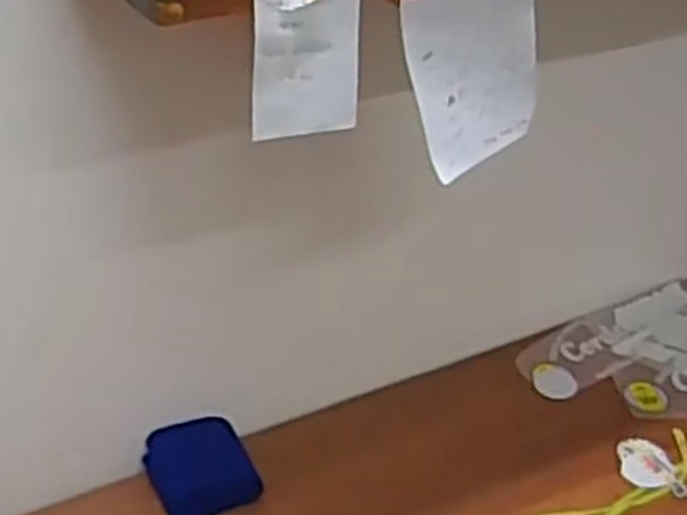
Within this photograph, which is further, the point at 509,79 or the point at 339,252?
the point at 339,252

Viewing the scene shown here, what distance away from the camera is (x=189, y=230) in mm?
1151

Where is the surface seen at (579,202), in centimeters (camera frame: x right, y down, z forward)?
(34.6, -8.2, 144.1)

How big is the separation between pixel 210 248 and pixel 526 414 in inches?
17.42

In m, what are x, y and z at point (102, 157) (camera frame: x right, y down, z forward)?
(-0.271, -0.113, 1.085)

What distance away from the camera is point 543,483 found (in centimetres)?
115.2

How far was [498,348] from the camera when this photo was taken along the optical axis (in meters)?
1.358

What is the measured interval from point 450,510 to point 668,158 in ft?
2.230

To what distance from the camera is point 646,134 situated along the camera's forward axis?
4.825ft

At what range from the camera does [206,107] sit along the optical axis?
1.105 meters

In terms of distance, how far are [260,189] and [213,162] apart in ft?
0.214

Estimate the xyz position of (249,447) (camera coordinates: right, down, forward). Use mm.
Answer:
(-112, 224, 1190)

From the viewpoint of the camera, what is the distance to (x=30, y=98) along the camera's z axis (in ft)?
3.364

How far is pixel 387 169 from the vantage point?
1166 millimetres

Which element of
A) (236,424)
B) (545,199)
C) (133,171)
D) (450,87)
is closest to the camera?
(450,87)

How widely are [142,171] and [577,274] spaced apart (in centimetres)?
67.2

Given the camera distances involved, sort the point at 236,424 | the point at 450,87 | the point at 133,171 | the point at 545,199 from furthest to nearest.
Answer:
the point at 545,199 → the point at 236,424 → the point at 133,171 → the point at 450,87

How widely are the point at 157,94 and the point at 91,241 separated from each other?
18.5 centimetres

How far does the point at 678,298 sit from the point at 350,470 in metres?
0.596

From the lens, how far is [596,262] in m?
1.457

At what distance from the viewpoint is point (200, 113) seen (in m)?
1.105

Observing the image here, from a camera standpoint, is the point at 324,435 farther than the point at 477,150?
Yes

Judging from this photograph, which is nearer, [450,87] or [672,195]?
[450,87]
